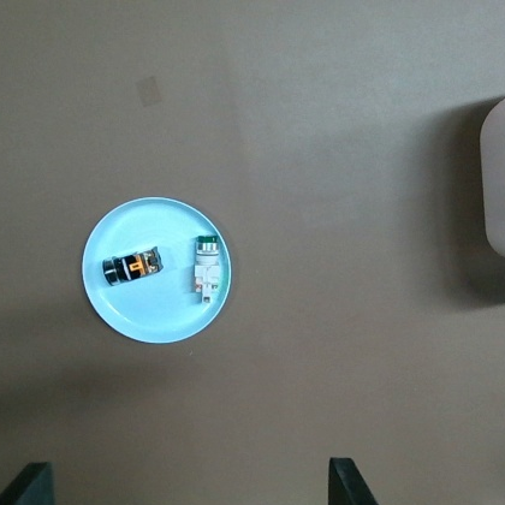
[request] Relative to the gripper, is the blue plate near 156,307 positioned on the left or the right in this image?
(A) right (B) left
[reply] B
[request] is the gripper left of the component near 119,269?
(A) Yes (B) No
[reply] B
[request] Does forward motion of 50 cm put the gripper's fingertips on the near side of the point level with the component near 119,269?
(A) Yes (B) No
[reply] B
